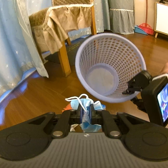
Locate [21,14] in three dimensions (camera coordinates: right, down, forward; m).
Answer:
(-0.296, -0.318, 0.291)

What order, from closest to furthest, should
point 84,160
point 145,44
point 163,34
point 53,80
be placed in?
1. point 84,160
2. point 53,80
3. point 145,44
4. point 163,34

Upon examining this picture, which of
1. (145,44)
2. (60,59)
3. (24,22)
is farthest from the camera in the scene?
(145,44)

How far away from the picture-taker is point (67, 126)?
0.226 ft

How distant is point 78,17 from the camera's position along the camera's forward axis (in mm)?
474

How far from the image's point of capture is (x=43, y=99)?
1.643ft

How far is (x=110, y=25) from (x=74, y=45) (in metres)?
0.705

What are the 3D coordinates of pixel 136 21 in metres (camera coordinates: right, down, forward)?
(0.850, -1.026, 1.178)

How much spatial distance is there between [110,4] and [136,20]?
0.538 m

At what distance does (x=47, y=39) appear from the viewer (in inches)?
16.19

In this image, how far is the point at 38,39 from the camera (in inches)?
18.99

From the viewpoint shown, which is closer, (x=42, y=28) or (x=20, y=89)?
(x=42, y=28)

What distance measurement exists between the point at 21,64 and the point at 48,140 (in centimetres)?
74.6

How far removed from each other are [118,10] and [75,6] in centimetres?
92.9

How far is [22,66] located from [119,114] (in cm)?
75.9

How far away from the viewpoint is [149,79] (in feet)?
0.583

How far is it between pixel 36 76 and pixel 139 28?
153.1 centimetres

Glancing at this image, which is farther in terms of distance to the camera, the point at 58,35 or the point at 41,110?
the point at 41,110

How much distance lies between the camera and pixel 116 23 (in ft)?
3.627

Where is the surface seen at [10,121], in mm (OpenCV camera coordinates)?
(-415, 217, 404)

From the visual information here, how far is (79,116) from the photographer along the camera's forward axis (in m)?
0.095

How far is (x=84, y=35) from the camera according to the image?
1122 mm

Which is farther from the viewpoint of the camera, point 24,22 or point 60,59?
point 60,59
